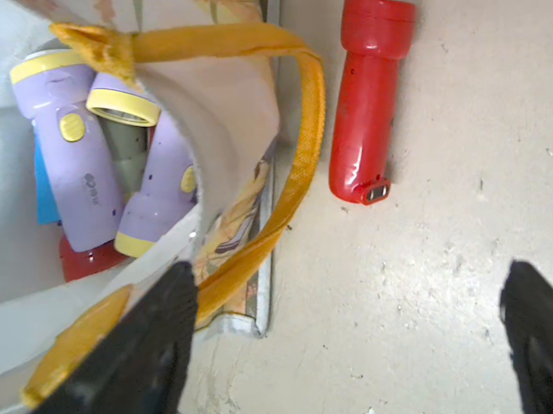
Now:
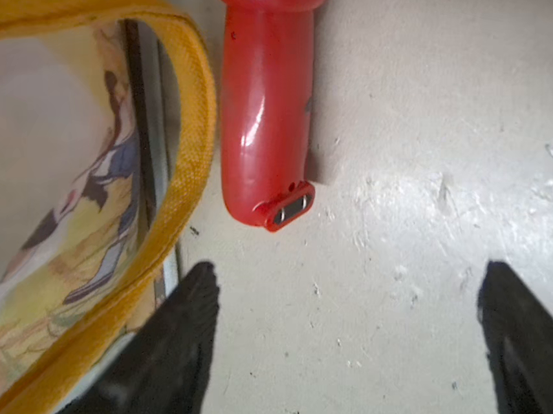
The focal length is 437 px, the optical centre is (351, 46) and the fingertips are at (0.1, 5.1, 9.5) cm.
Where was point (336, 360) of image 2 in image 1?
[396, 324]
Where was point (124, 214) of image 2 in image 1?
[258, 194]
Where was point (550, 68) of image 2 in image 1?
[547, 100]
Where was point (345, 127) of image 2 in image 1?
[413, 141]
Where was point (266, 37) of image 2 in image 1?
[372, 73]
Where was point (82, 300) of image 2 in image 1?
[223, 254]
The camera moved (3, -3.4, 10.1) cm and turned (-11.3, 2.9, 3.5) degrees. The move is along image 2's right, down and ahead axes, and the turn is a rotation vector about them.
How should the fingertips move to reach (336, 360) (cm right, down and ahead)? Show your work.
In image 1: (396, 324)
Lens distortion: small
With the camera's turn undone = (396, 324) rotated by (11.3, -2.9, -3.5) degrees = (383, 212)
Disparity in y = 212 - 360 = -148 px
Pixels from centre = 212 - 46 = 166 px
Depth = (focal length * move down - pixels from centre * move ahead) / disparity = (437 * (-3.4) - 166 * 10.1) / (-148) = (-1485.8 - 1676.6) / (-148) = -3162.4 / (-148) = 21.4 cm
Right of the camera ≈ -0.7 cm
Down from the camera ≈ 14.4 cm
Offset = (right, down, depth) - fingertips = (-0.7, 14.4, 21.4) - (0.1, 5.1, 9.5) = (-0.8, 9.3, 11.9) cm
Would the fingertips close on that exact spot? no
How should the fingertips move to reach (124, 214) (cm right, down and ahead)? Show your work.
In image 1: (258, 194)
Lens distortion: small
With the camera's turn undone = (258, 194) rotated by (11.3, -2.9, -3.5) degrees = (246, 110)
Disparity in x = 246 - 124 = 122 px
Pixels from centre = 246 - 351 = -105 px
Depth = (focal length * move right - pixels from centre * move ahead) / disparity = (437 * 3 - (-105) * 10.1) / 122 = (1311 - (-1060.5)) / 122 = 2371.5 / 122 = 19.4 cm
Right of the camera ≈ -10.1 cm
Down from the camera ≈ 7.0 cm
Offset = (right, down, depth) - fingertips = (-10.1, 7.0, 19.4) - (0.1, 5.1, 9.5) = (-10.2, 1.9, 9.9) cm
Would the fingertips close on that exact spot? no
